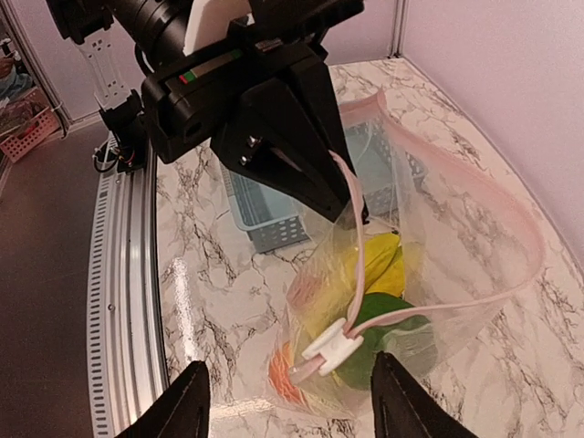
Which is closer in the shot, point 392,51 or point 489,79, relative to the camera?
point 489,79

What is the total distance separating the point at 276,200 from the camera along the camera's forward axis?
52.5 centimetres

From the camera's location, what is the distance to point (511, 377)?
0.32 metres

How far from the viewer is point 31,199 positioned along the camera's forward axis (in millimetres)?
594

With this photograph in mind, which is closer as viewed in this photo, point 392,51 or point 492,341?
point 492,341

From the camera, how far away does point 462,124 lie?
2.035 feet

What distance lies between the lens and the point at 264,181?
0.531 ft

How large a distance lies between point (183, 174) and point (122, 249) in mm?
185

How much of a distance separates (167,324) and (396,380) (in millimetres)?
410

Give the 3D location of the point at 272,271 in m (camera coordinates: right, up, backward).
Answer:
(-0.018, -0.080, -0.454)

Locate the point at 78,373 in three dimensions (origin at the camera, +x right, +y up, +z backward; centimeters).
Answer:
(-31.5, -24.0, -36.9)

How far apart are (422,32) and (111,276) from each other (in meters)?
0.95

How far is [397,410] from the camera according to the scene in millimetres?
67

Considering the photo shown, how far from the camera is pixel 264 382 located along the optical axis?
0.35 meters

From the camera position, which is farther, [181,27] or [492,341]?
[492,341]

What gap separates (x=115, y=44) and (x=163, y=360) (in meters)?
0.76

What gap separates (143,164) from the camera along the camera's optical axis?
1.994 feet

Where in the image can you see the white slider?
(333, 347)
